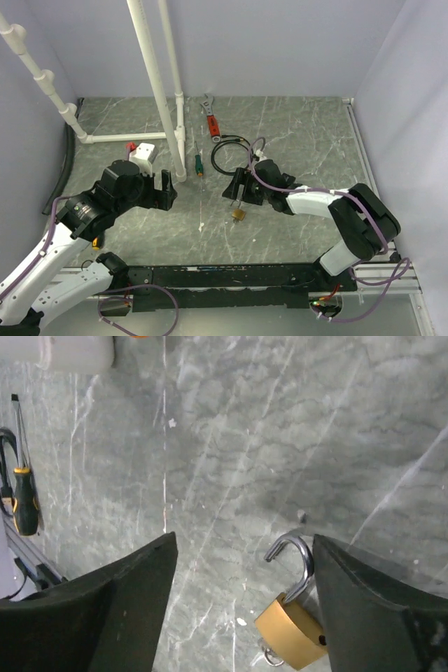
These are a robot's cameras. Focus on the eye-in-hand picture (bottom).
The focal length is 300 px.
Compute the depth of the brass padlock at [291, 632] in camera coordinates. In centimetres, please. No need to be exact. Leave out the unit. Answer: 15
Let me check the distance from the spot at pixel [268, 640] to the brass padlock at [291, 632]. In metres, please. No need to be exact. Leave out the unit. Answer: 0.02
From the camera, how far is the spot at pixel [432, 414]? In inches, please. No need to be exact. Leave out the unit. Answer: 4
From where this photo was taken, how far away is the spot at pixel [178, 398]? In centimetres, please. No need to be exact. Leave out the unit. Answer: 20
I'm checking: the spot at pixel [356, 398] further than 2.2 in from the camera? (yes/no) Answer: Yes
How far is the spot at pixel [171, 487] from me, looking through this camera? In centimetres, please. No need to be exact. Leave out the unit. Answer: 23
